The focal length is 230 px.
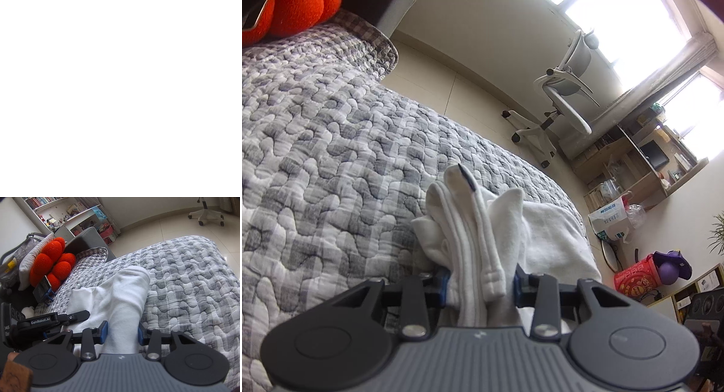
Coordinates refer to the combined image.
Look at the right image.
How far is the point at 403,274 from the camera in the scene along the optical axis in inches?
5.78

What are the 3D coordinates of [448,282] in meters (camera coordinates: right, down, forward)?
(-0.016, 0.036, 0.113)

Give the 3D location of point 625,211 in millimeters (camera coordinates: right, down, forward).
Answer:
(1105, -14, 1452)

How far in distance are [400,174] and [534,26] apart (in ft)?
6.715

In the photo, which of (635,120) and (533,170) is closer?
(533,170)

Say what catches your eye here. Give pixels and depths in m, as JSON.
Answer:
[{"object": "white office chair", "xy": [561, 99], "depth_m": 1.380}, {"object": "white garment", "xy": [550, 232], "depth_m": 0.202}]

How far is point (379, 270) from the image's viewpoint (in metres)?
0.137

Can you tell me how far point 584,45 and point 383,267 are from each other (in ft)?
6.368

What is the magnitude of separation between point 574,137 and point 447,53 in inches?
58.39

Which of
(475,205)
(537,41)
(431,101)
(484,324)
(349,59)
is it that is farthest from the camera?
(537,41)

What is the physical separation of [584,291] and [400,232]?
13.3 centimetres

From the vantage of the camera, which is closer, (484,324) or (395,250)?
(484,324)

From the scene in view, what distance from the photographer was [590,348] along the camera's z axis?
0.167 feet

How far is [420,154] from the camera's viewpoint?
224 millimetres

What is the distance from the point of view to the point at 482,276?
0.369ft

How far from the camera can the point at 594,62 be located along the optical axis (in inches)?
61.63

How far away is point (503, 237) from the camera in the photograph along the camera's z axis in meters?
0.132

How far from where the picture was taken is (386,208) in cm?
16.6
